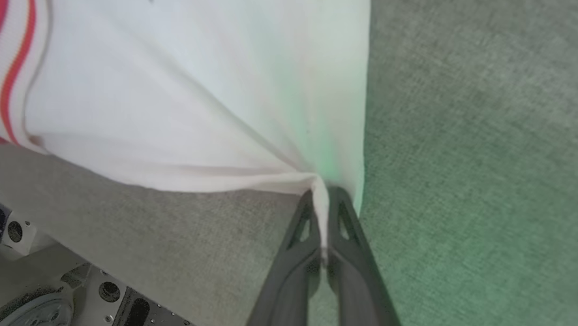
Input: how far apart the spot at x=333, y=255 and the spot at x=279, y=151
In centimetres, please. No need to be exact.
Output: The real-world distance between the spot at x=333, y=255 and the spot at x=279, y=151 is approximately 3 centimetres.
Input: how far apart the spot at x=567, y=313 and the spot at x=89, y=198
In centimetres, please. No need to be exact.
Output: The real-world distance between the spot at x=567, y=313 and the spot at x=89, y=198 is approximately 16 centimetres.
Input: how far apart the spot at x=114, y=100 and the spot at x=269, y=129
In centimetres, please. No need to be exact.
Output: The real-world distance between the spot at x=114, y=100 and the spot at x=269, y=129 is approximately 5 centimetres.
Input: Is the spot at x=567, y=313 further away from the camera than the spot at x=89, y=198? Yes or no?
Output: No
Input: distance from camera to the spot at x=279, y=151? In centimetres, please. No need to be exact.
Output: From the viewpoint of this photo, the spot at x=279, y=151 is 9 centimetres away.
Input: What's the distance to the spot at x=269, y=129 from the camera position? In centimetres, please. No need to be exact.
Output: From where the picture was taken, the spot at x=269, y=129 is about 9 centimetres away.
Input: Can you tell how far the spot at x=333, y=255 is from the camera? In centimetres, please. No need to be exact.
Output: Relative to the camera, the spot at x=333, y=255 sits at a depth of 7 centimetres.
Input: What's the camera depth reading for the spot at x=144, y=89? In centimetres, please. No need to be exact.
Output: The spot at x=144, y=89 appears at a camera distance of 10 centimetres.
